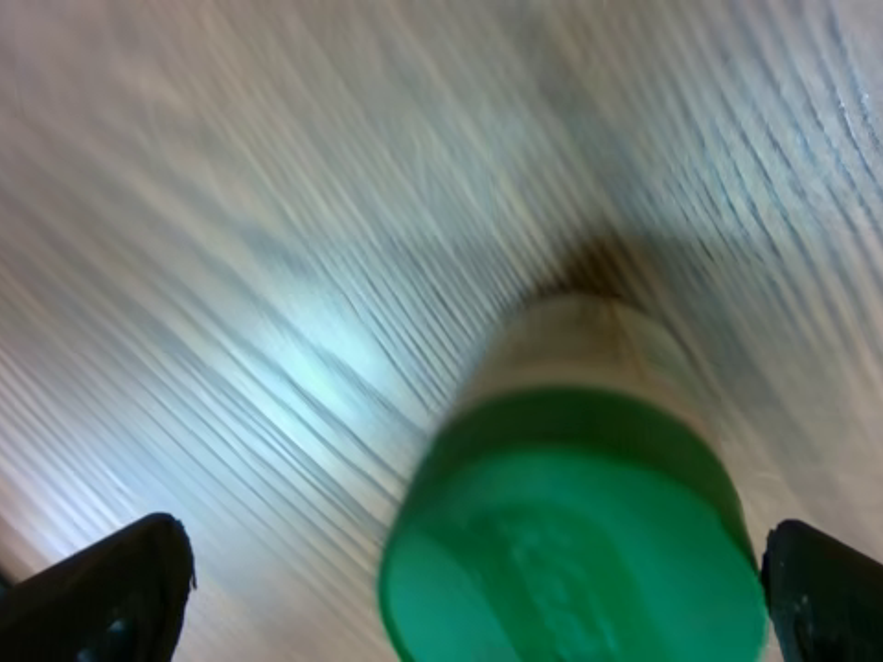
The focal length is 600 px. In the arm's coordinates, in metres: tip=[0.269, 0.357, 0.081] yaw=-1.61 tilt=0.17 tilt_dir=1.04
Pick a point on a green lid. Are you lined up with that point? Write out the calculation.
Green lid: pixel (569, 552)
Going straight down, the gripper lands at: (481, 539)
Gap right in the picture: about 0.015 m
Gap up in the picture: about -0.001 m
Picture right, in the arm's axes = (cos(yaw), sin(yaw)) = (cos(-1.61), sin(-1.61)) = (-0.039, -0.999)
Picture up, in the arm's axes = (-sin(yaw), cos(yaw)) = (0.999, -0.039)
Move = gap right * picture right + gap up * picture up = 0.015 * (-0.039, -0.999) + (-0.001) * (0.999, -0.039) = (-0.002, -0.015) m
New position = tip + move = (0.269, 0.357) + (-0.002, -0.015) = (0.267, 0.342) m
Length of the move = sqrt((-0.002)^2 + (-0.015)^2) = 0.015 m
Lined up (within 0.02 m)? 0.015 < 0.02, so yes
